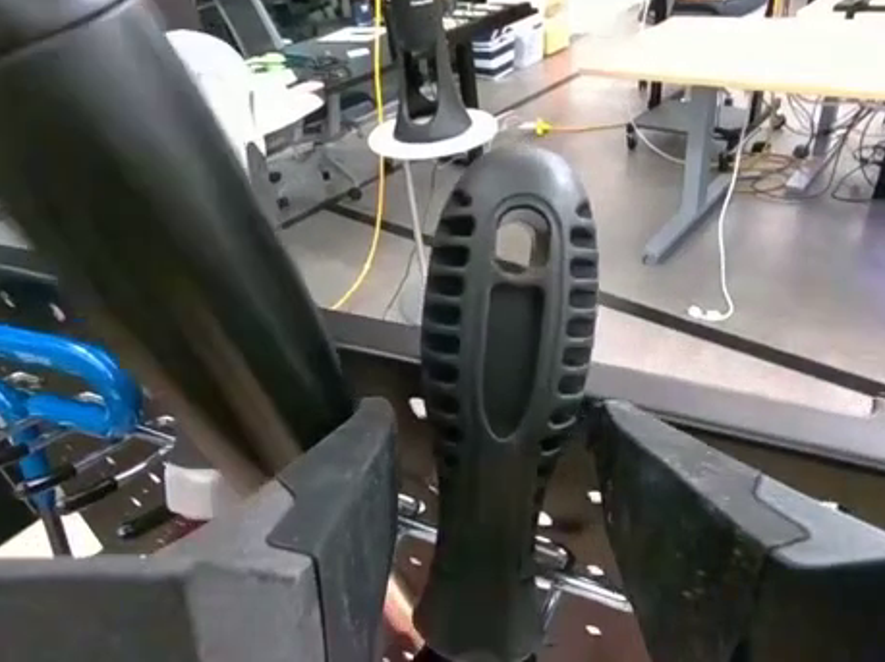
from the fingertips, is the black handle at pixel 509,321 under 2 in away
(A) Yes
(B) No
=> (A)
